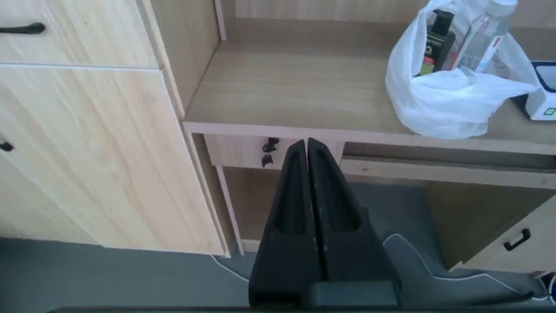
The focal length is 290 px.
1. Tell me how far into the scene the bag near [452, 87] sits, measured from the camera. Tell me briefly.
Somewhere near 0.477 m.
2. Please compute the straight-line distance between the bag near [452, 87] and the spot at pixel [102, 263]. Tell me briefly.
Approximately 1.110 m.
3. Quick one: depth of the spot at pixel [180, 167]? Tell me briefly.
0.632 m, roughly.
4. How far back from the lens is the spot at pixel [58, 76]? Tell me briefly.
Estimated at 0.471 m.
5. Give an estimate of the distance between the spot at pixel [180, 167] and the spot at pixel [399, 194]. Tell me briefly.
About 0.931 m, straight-line.
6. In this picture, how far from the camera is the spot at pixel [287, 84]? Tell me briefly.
About 0.618 m from the camera.
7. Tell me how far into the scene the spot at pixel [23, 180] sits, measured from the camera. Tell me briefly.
0.683 m, roughly.
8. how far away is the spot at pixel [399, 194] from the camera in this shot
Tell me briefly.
The spot at pixel [399, 194] sits about 1.196 m away.
